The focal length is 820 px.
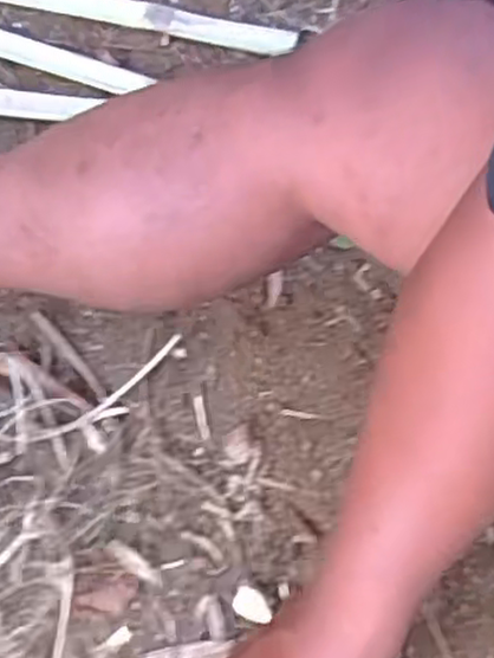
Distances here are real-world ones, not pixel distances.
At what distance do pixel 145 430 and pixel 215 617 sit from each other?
0.13 metres

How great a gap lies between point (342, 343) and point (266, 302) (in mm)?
66

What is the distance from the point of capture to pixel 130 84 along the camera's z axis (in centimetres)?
68.6

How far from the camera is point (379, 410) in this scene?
0.38 meters

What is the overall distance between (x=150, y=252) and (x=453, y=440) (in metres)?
0.20

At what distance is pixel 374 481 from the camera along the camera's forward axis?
39.0 centimetres

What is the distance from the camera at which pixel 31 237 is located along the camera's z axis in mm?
502

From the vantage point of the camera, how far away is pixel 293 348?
632 millimetres

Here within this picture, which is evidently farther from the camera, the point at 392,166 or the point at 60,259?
the point at 60,259

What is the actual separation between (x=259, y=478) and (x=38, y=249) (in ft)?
0.74

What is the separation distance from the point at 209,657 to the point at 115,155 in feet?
1.07

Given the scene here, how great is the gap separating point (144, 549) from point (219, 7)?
470mm

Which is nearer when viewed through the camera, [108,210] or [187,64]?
[108,210]

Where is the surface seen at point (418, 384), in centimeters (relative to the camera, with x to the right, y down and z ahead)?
(7.4, 2.3, 36.7)

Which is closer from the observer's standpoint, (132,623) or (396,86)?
(396,86)

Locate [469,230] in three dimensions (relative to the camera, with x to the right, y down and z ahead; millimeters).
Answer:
(91, -41, 343)

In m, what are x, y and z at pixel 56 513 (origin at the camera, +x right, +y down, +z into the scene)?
(-0.133, 0.127, 0.580)

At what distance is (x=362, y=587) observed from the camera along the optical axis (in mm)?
401

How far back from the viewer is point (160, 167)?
1.500ft

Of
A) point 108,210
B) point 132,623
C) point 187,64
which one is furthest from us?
point 187,64

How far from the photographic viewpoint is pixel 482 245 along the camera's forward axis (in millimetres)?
337

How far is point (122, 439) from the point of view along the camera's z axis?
60.3cm

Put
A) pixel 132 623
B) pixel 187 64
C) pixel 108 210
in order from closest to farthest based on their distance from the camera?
pixel 108 210
pixel 132 623
pixel 187 64
